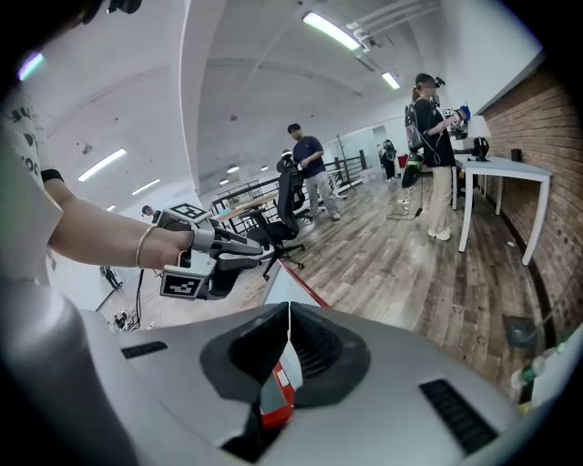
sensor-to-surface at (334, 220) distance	7.7 feet
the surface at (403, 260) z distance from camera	3.3 feet
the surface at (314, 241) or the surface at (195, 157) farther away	The surface at (195, 157)
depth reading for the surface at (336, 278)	3.8 feet
